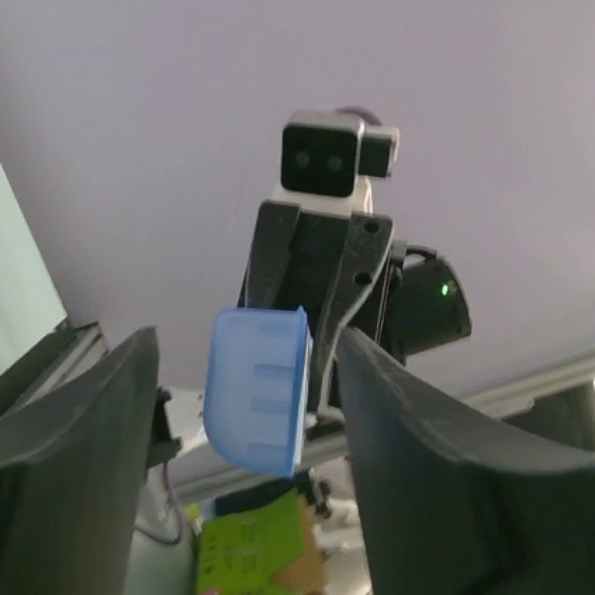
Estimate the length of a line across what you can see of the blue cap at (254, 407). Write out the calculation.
Physical size ≈ 3.7 cm
Edge pixels: (249, 470), (263, 310)
Size in the image = √((263 − 249)² + (470 − 310)²) = 161 px
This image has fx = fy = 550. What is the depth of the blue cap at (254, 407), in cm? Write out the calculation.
Distance = focal length × physical size ÷ size in the image = 550 × 3.7 ÷ 161 = 12.6 cm
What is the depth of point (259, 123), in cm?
76.4
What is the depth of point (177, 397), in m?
0.525
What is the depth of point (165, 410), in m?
0.512
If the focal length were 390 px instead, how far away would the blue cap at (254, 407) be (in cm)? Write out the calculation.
Distance = focal length × physical size ÷ size in the image = 390 × 3.7 ÷ 161 = 9.0 cm
